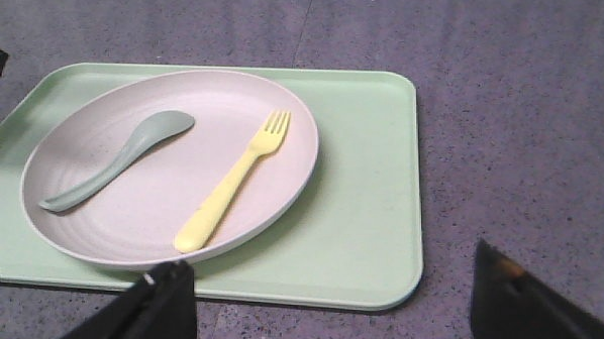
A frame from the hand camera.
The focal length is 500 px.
Should the end effector go left or right so it's aligned with the plate near (152, 209)? Format: JSON
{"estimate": "left"}
Project the fingertip-to-plate near (152, 209) vector onto the approach axis: how long is it in cm? Round it. Format: JSON
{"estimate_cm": 24}
